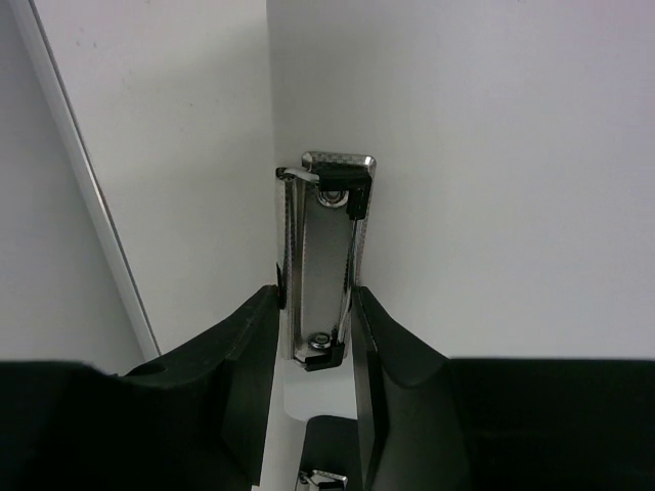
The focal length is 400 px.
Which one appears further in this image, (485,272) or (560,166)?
(485,272)

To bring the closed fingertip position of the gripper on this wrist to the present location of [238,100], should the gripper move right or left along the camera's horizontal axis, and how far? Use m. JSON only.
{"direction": "left", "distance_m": 0.043}

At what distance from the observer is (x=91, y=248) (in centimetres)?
36.2

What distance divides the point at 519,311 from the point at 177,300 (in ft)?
0.705

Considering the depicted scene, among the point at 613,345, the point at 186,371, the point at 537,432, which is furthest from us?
the point at 613,345

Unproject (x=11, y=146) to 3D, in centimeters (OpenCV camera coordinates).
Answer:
(-25.6, -8.4, 31.7)

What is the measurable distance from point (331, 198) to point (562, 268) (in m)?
0.140

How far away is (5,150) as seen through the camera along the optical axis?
12.32 inches

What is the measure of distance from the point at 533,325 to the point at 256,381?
18.9cm

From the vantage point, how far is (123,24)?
8.57 inches

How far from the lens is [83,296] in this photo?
36.1 centimetres

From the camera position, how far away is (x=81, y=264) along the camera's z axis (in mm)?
360

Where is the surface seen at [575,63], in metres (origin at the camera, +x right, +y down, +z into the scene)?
(0.104, -0.079, 0.167)

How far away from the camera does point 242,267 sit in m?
0.250

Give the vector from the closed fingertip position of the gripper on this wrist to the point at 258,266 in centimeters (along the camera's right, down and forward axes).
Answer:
(-3.8, -0.7, 9.6)

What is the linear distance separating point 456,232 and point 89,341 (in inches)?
13.46

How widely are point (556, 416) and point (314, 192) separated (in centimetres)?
9.6

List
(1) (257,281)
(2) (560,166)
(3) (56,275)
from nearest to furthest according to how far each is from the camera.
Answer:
(2) (560,166) < (1) (257,281) < (3) (56,275)

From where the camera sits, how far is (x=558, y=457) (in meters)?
0.029

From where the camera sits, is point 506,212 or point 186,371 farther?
point 506,212

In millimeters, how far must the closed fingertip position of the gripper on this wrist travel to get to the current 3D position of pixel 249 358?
69

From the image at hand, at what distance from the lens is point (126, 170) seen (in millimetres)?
250

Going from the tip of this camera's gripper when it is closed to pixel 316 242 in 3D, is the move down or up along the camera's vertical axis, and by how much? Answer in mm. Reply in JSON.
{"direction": "up", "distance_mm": 19}

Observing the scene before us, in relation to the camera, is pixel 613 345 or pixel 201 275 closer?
pixel 613 345

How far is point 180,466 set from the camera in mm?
43

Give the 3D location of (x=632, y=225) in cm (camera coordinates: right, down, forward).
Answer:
(13.9, -1.2, 18.1)

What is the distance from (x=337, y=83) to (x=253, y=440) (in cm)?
17.5
